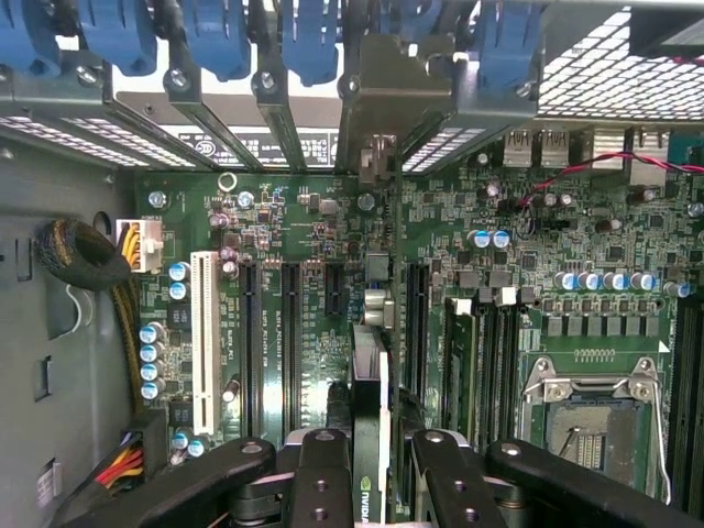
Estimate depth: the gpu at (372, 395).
The camera is 5.2in from the gpu at (372, 395).
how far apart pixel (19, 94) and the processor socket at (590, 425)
10.5in or so.
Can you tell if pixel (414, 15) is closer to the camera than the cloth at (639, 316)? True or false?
I can't tell, because I don't see any cloth.
